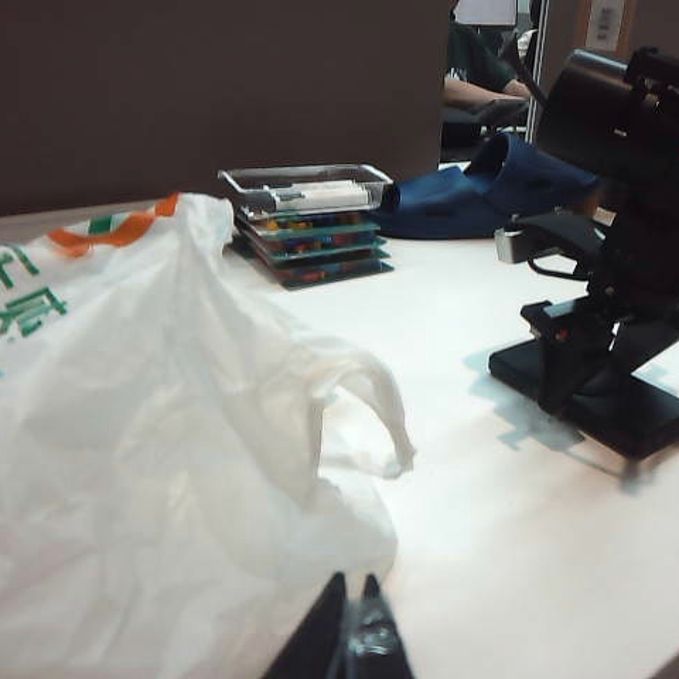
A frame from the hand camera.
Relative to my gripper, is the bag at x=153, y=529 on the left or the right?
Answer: left
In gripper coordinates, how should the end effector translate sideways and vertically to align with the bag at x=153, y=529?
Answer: 9.2 cm left, 10.4 cm down
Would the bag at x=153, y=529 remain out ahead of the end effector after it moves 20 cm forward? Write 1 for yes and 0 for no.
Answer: 0
